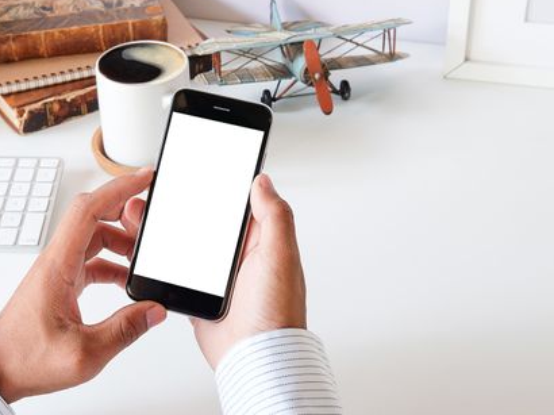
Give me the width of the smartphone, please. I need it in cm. 7.0 centimetres
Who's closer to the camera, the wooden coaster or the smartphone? The smartphone
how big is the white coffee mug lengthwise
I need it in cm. 10.1 centimetres
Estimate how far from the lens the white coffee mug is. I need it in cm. 107.1 centimetres
